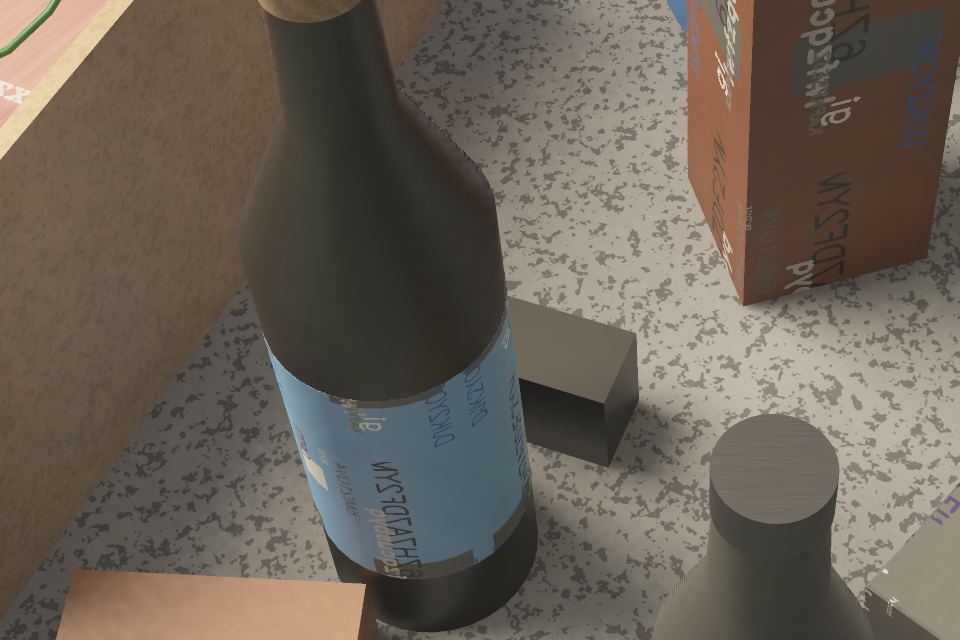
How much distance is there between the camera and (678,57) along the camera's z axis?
0.84m

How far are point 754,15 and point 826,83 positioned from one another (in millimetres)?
50

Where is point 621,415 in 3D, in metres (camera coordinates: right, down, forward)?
(0.053, 0.035, 0.723)

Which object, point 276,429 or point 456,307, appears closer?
point 456,307

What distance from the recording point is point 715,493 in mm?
453

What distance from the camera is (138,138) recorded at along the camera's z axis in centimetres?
68.4

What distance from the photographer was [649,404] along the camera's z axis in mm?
742

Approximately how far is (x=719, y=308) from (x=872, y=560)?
0.12 meters

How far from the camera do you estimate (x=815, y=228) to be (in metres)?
0.73

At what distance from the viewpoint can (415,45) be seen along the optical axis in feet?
2.83

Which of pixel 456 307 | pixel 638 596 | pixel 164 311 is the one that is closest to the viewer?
pixel 456 307

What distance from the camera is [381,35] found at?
0.50 metres

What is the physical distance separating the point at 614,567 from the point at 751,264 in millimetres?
130

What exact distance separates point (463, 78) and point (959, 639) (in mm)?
360

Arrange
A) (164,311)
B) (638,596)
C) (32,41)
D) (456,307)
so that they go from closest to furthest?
(456,307) → (638,596) → (164,311) → (32,41)

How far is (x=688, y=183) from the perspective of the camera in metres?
0.80

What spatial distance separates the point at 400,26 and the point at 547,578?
0.883 feet

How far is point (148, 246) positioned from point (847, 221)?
262 mm

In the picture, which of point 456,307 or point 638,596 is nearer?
point 456,307

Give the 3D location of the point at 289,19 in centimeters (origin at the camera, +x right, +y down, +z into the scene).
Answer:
(-4.7, -7.4, 47.8)

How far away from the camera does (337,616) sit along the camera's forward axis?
66.5 centimetres

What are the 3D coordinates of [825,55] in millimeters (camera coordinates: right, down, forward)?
(117, -89, 658)

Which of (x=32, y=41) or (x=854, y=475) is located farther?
(x=32, y=41)
